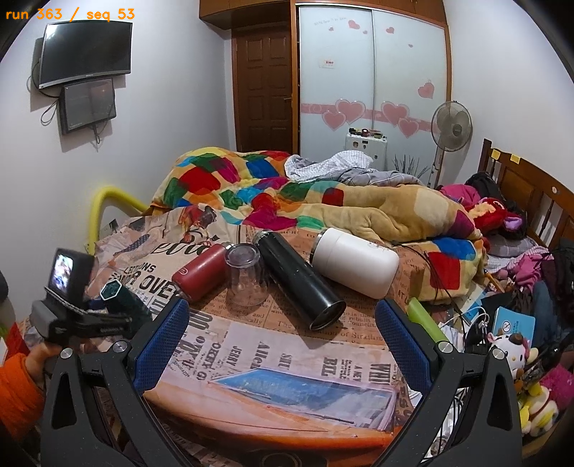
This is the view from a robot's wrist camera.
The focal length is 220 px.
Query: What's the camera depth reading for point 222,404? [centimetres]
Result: 21.7 cm
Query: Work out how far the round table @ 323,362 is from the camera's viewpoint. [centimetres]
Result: 26.2 cm
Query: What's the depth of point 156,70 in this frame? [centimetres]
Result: 121.7 cm
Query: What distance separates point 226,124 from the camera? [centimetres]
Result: 263.1 cm
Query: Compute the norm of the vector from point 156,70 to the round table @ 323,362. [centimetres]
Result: 211.1 cm
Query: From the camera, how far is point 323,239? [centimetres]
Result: 35.3 cm
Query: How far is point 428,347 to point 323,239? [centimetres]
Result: 28.8 cm
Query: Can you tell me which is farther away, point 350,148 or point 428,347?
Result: point 350,148
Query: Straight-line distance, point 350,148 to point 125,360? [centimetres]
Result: 190.8 cm
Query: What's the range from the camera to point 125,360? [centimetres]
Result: 6.2 cm
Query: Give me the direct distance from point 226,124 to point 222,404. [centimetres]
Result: 303.2 cm
